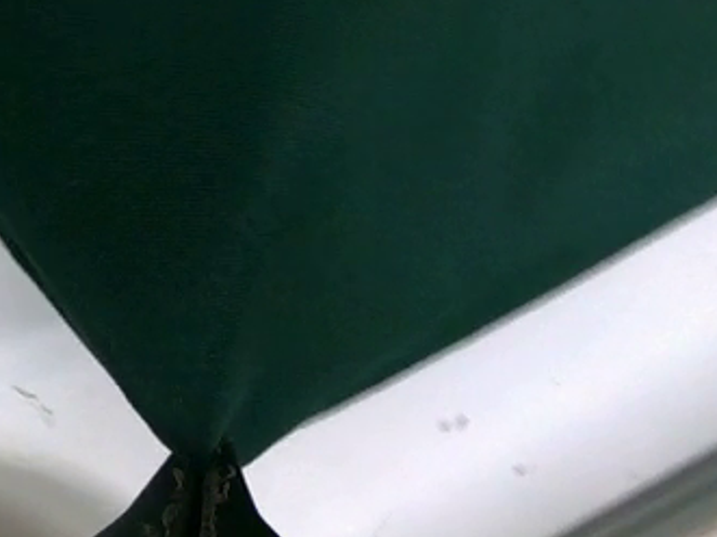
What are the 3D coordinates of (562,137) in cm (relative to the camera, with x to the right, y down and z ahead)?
(4.4, -2.8, 20.0)

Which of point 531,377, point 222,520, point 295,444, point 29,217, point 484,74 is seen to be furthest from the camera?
point 531,377

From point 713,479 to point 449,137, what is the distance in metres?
0.203

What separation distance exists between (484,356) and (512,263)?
1.26 inches

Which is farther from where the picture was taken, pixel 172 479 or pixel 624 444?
pixel 624 444

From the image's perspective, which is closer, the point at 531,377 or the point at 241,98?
the point at 241,98

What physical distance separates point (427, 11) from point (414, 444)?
4.94 inches

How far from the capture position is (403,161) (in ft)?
0.606

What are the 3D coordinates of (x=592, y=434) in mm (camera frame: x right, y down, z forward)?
(73, 53, 277)

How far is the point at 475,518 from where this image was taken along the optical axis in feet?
0.913

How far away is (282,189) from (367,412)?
79 mm

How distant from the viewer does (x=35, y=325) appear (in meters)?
0.173

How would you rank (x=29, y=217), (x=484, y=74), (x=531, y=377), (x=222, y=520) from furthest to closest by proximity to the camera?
1. (x=531, y=377)
2. (x=484, y=74)
3. (x=29, y=217)
4. (x=222, y=520)

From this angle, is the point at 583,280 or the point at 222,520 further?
the point at 583,280

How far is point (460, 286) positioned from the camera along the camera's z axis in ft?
0.701

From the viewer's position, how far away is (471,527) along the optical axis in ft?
0.922

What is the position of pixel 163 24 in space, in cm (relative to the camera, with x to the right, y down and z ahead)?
(-3.4, -4.2, 14.9)

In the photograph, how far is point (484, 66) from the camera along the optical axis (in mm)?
181

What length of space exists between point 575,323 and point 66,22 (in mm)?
158

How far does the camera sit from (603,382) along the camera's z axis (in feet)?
0.867

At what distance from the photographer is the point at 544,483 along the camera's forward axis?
283mm

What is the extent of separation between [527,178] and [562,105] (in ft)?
0.057

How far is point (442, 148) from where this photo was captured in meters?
0.187
